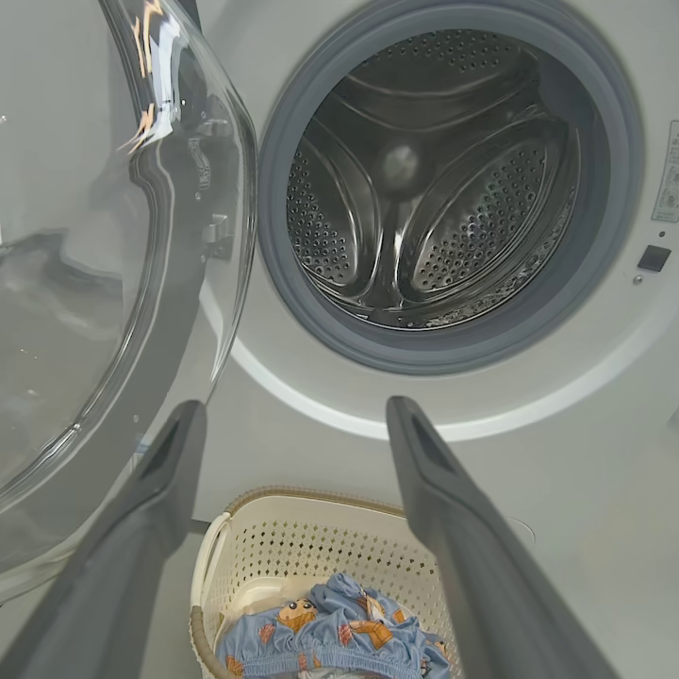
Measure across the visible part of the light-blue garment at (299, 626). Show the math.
Physical size ≈ 17.1 cm
Edge pixels: (234, 626), (419, 626)
Size in the image = 419 − 234 = 185 px
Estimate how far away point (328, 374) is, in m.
0.418
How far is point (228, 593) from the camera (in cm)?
46.0
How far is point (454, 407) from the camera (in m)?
0.425
